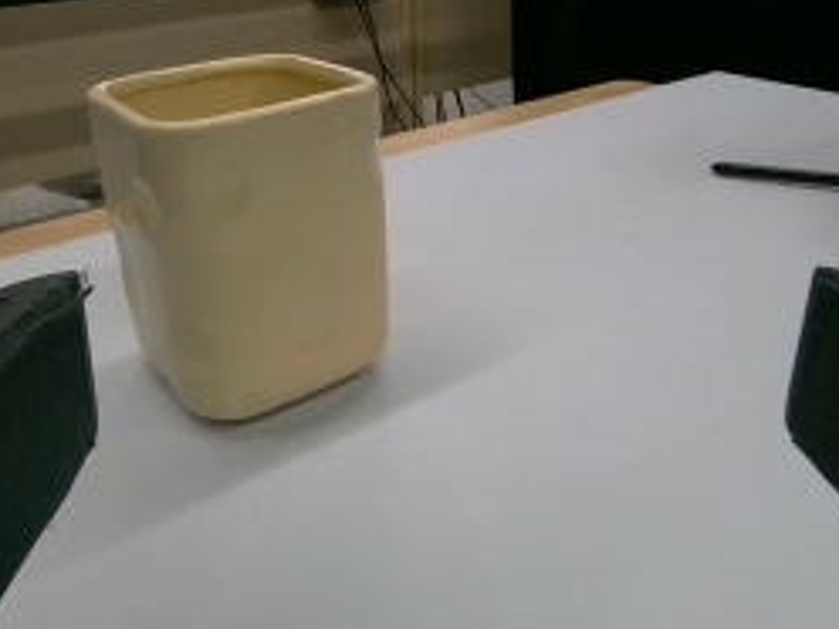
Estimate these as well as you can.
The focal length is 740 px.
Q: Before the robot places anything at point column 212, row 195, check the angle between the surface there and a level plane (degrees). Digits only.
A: 89
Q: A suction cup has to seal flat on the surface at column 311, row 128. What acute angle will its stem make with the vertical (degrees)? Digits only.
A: 89
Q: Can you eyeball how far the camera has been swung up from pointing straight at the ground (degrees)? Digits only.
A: 59
